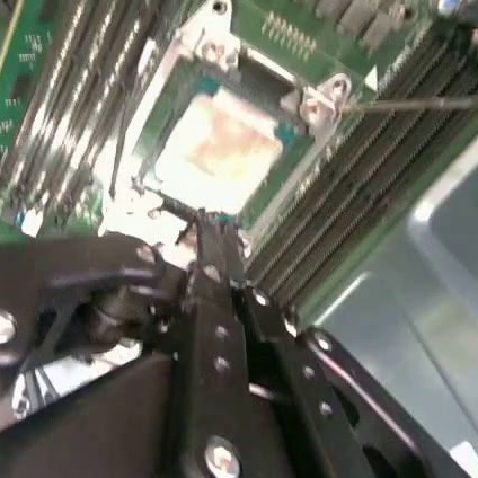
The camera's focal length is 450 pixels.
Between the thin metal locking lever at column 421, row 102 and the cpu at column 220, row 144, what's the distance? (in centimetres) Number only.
8.2
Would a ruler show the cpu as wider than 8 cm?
no
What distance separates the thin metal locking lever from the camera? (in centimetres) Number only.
17.7
